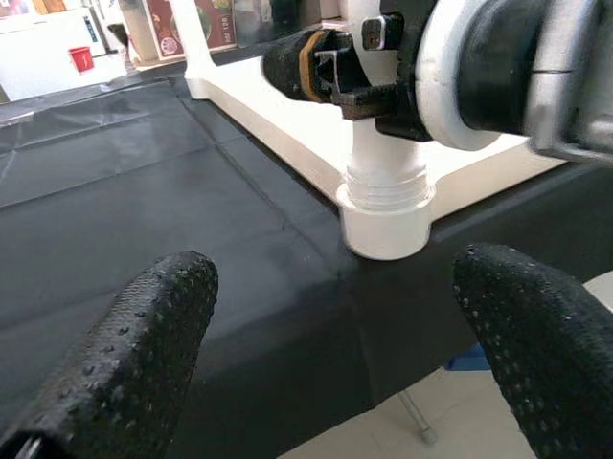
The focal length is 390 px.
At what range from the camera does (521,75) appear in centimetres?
10.2

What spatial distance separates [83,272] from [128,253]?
0.103 ft

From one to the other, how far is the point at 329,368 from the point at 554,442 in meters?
0.147

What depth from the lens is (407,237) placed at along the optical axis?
0.703ft

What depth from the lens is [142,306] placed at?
69 millimetres

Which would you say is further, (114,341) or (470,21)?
(470,21)

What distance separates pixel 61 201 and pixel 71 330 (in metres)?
0.204

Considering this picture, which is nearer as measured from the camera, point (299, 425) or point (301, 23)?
point (299, 425)

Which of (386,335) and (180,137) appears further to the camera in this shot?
(180,137)

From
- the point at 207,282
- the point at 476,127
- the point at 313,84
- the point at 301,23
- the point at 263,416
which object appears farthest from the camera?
the point at 301,23

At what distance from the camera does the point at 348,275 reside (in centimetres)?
22.9

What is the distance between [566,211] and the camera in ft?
0.818

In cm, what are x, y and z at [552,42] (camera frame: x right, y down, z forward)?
(6.0, -4.6, 9.5)

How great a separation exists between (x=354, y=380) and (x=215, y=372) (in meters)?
0.076

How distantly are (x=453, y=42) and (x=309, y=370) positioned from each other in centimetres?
16.0

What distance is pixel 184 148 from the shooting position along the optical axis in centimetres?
45.1

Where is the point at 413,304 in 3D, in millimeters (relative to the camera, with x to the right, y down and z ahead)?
(58, 42, 215)

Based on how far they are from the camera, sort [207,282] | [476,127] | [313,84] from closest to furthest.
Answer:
1. [207,282]
2. [476,127]
3. [313,84]

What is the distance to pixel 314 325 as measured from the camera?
205 millimetres

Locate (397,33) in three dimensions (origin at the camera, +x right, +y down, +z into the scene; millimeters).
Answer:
(28, -61, 122)

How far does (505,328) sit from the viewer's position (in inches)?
3.11

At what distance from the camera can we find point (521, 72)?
0.102 metres

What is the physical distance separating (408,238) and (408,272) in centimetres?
2.0
